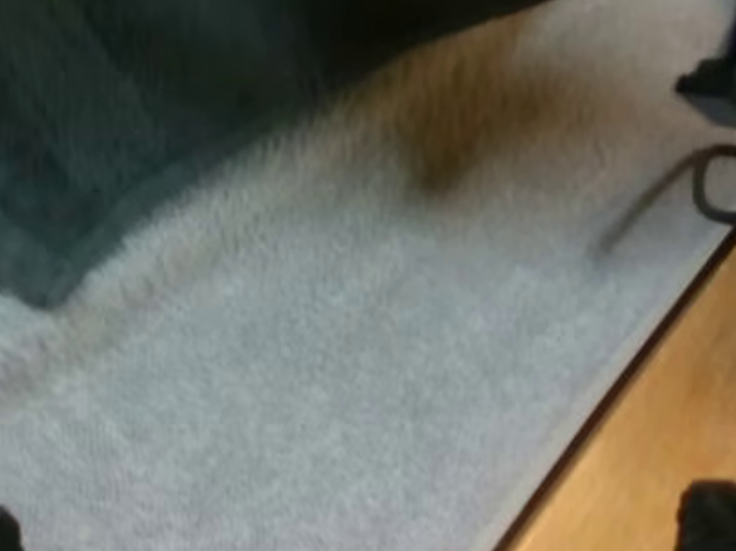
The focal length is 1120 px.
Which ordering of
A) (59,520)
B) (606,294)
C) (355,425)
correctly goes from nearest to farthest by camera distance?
(59,520) < (355,425) < (606,294)

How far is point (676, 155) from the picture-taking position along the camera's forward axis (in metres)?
0.49

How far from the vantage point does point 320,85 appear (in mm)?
365

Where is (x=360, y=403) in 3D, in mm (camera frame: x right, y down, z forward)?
(-2, 41, 357)

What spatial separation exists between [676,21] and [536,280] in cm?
17.2

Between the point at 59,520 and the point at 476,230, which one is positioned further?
the point at 476,230

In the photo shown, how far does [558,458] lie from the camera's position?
0.40 m

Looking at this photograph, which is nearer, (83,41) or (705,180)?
(83,41)

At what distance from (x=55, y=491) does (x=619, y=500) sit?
20.9 centimetres

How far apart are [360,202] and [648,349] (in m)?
0.14

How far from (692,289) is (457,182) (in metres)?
0.12

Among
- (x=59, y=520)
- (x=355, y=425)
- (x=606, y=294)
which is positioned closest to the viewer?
(x=59, y=520)

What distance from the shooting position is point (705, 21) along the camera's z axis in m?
0.53

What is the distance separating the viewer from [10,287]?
0.30 meters

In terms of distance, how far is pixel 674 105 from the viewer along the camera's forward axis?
0.50 meters

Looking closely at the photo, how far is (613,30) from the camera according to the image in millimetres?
492

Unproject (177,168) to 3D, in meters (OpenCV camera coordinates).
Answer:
(-0.059, -0.033, 0.342)

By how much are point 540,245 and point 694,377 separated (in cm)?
8.6

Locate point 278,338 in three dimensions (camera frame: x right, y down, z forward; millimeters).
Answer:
(-28, 20, 346)

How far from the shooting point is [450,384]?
1.248 feet

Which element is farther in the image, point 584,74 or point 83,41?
point 584,74

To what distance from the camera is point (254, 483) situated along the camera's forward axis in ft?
1.07

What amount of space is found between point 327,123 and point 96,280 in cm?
10.6
